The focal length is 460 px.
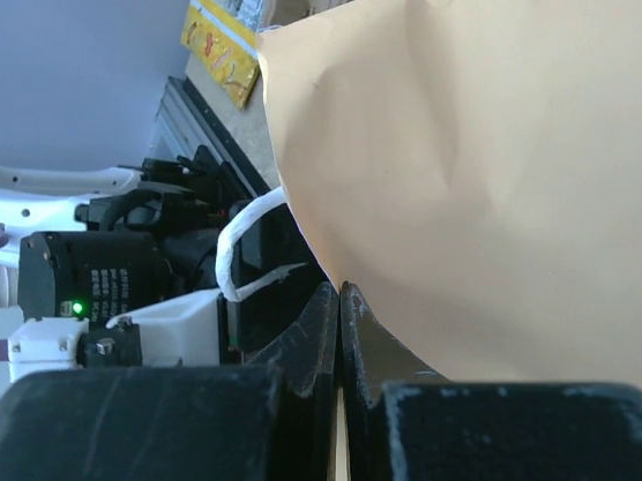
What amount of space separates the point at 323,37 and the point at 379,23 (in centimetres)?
2.3

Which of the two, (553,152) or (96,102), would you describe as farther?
(96,102)

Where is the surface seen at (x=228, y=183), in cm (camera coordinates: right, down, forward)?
(-13.9, -8.5, 69.0)

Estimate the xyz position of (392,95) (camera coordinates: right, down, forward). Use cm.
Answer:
(2.8, -5.7, 17.7)

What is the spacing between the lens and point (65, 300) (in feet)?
0.670

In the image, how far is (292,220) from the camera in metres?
0.178

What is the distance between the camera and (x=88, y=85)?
0.792m

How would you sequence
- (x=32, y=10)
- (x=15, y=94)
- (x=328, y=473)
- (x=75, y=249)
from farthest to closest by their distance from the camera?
(x=15, y=94)
(x=32, y=10)
(x=75, y=249)
(x=328, y=473)

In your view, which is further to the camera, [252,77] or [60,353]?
[252,77]

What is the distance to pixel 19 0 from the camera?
66.1cm

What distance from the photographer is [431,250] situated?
6.93 inches

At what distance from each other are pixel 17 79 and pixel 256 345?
0.764 metres

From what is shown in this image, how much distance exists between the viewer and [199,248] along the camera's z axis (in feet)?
0.860

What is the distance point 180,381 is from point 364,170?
145 millimetres

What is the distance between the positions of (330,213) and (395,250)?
2.9 centimetres

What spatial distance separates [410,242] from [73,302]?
0.494 feet

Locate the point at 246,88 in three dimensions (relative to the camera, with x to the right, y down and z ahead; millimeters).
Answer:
(-104, -214, 642)

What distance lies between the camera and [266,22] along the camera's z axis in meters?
0.496

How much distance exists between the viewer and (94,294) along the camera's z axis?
213mm

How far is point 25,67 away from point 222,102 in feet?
1.017

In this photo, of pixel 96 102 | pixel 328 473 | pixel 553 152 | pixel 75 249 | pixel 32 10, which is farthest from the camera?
pixel 96 102

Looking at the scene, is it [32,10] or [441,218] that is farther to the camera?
[32,10]

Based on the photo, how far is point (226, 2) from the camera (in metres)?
0.660
